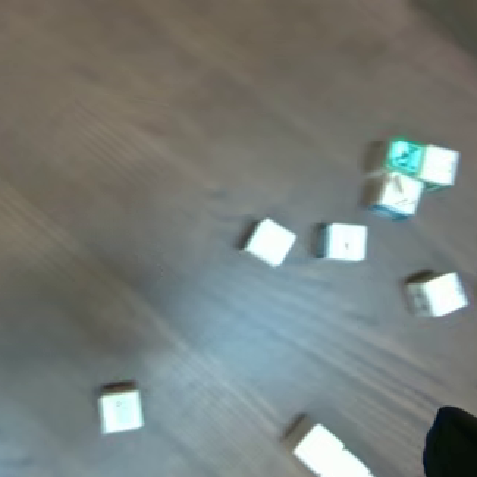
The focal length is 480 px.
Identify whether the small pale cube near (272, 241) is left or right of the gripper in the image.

right

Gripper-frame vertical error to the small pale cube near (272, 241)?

0.085 m down

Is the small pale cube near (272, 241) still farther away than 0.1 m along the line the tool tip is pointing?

yes

